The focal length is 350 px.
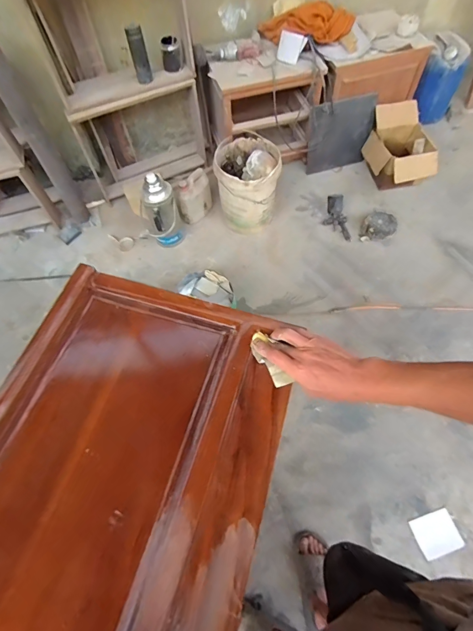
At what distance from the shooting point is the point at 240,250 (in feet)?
5.54

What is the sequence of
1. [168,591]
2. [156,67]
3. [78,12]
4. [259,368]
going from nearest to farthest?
1. [168,591]
2. [259,368]
3. [78,12]
4. [156,67]

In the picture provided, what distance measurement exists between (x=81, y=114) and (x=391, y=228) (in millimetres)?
1489

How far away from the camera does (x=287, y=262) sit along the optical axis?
65.23 inches

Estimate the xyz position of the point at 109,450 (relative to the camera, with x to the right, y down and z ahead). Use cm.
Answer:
(-17.7, 18.9, 49.1)

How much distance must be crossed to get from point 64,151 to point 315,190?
1.34m

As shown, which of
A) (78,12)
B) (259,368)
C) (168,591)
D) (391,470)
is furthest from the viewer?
(78,12)

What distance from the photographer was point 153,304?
603 mm

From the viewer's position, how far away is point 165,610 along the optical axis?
40.8 cm

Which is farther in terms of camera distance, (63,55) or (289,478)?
(63,55)

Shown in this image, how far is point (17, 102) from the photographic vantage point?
1.32 metres

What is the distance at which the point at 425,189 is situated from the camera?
69.60 inches

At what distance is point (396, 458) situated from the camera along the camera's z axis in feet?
4.05

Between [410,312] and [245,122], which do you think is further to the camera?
[245,122]

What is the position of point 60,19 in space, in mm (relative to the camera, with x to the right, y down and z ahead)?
(-713, -1200, 1422)

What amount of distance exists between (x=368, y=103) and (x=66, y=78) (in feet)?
4.63

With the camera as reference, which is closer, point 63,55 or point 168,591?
point 168,591

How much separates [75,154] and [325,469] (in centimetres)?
194.3

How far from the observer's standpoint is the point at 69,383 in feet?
1.77

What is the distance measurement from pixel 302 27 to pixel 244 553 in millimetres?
1960

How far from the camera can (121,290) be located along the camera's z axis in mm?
614

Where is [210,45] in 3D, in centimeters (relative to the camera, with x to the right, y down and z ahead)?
(-12.8, -131.4, 171.0)

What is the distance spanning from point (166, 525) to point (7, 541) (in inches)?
7.86
